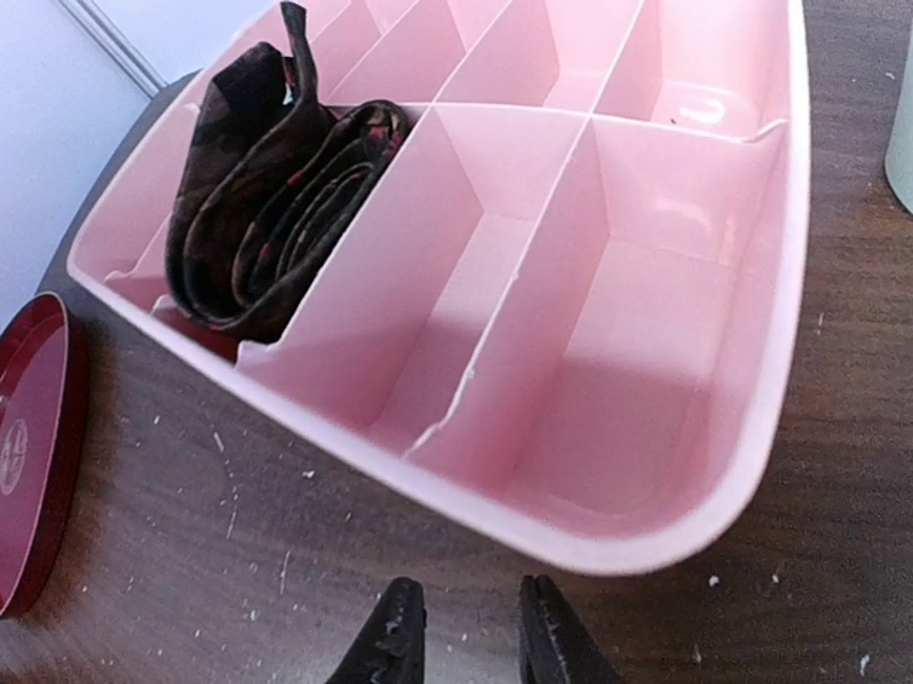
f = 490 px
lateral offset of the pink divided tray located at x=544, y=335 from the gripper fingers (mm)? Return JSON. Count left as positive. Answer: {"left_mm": -24}
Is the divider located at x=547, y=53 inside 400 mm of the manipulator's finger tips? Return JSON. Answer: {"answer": true}
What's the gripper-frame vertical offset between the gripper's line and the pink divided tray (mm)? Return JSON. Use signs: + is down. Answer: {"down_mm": -27}
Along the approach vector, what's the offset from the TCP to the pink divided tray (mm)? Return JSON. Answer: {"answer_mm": 77}
